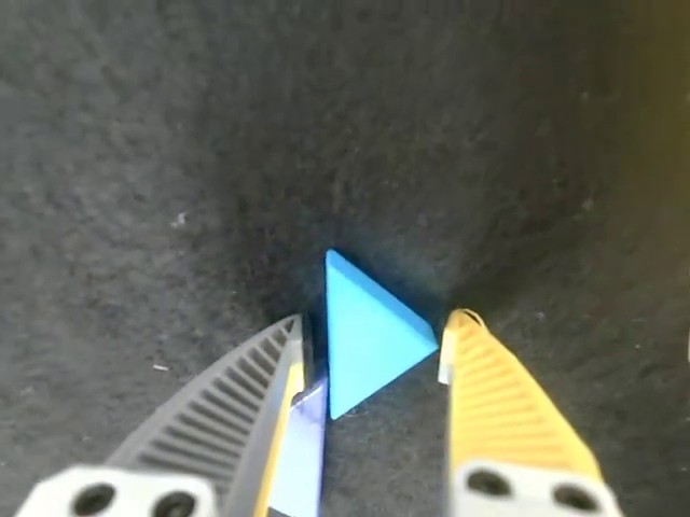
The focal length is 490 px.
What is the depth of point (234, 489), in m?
0.075
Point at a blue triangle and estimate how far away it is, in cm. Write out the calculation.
Pixel: (380, 338)
Edges: (328, 334), (433, 332)
Size in pixels = √((433 − 328)² + (334 − 332)²) = 105 px
Real size ≈ 2.4 cm
Depth = focal length × real size / size in pixels = 490 × 2.4 / 105 = 11.2 cm
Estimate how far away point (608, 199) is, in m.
0.097
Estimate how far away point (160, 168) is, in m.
0.087
